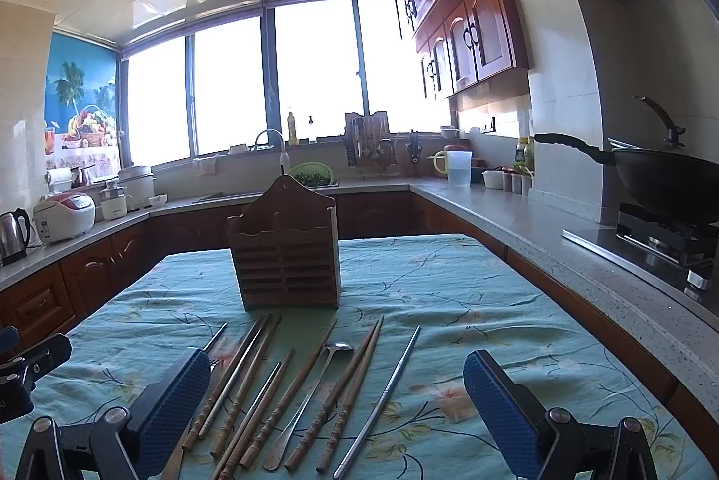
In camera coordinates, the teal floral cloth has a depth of 0.39 m.
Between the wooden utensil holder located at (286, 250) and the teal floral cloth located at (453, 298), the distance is 0.23 m.
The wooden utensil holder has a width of 0.14 m.
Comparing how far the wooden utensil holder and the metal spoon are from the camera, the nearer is the metal spoon.
